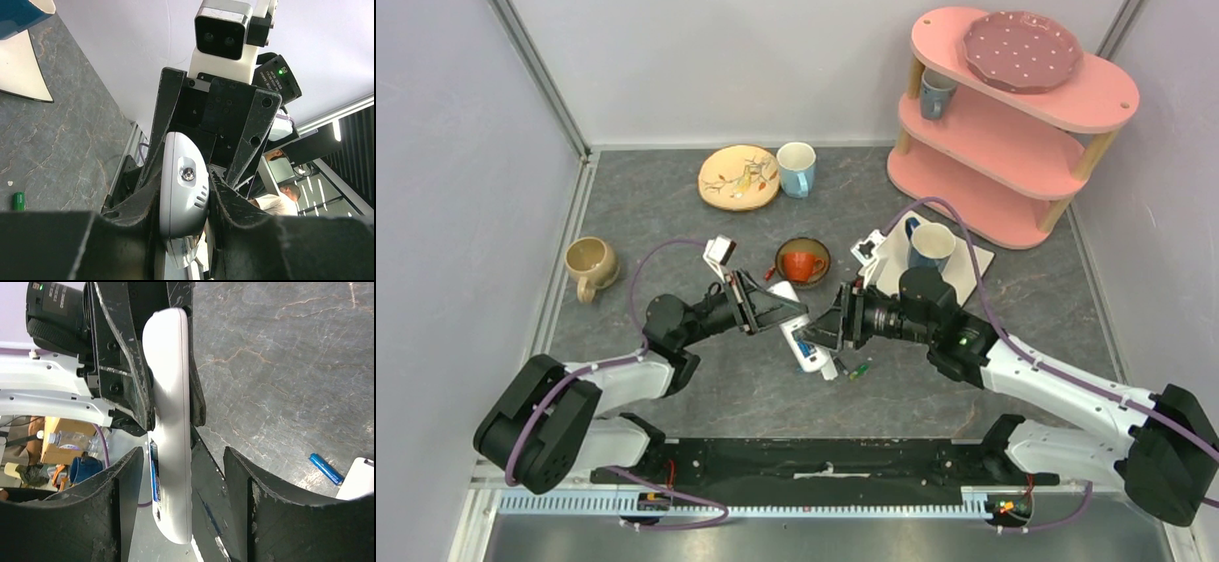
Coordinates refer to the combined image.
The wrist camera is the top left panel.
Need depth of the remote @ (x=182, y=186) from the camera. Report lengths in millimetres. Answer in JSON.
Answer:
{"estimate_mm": 84}
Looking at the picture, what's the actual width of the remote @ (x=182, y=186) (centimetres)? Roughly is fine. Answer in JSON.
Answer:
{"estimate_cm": 2}
